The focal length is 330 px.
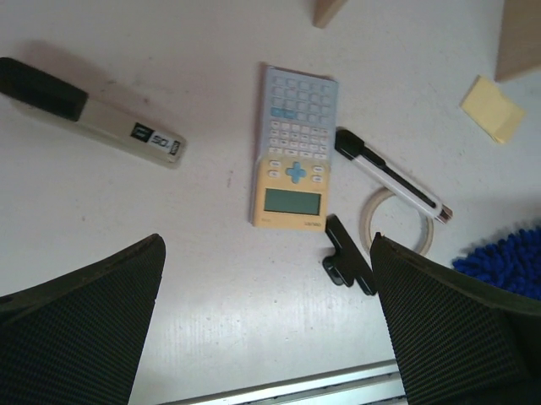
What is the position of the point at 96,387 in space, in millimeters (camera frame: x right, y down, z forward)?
(-48, 51, 91)

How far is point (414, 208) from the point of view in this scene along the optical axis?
1.287 ft

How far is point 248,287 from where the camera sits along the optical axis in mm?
342

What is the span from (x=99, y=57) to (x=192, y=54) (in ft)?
0.278

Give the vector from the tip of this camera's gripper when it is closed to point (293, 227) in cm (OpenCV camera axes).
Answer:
(2.5, 0.8, 19.0)

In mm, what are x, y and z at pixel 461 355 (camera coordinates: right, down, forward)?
(47, 38, 81)

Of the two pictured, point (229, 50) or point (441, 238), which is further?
point (441, 238)

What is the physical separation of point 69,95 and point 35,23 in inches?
4.11

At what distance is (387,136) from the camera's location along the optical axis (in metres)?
0.382

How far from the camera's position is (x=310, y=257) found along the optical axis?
1.178 feet

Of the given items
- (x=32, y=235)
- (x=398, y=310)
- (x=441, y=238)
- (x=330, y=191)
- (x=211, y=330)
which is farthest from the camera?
(x=441, y=238)

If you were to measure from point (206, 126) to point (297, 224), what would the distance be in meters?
0.134

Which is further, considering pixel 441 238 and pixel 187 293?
pixel 441 238

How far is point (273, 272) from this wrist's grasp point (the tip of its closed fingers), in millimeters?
207

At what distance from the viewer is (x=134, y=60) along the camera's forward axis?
312 mm

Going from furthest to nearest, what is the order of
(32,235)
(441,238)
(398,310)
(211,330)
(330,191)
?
1. (441,238)
2. (330,191)
3. (211,330)
4. (32,235)
5. (398,310)

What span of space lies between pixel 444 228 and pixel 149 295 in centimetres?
37.8

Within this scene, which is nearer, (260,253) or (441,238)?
(260,253)

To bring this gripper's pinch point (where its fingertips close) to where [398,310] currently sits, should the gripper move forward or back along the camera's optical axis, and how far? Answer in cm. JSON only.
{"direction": "back", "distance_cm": 3.1}

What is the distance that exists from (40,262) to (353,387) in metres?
0.346

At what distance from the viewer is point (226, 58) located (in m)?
0.334

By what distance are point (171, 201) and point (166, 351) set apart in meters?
0.147

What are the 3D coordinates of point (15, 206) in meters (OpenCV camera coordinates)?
(-0.223, 0.004, 0.287)

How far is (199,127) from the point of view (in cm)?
32.8

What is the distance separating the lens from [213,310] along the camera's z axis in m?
0.333

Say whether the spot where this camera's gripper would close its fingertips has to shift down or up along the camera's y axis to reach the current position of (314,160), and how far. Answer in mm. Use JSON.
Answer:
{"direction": "up", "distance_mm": 61}

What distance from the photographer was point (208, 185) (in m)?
0.331
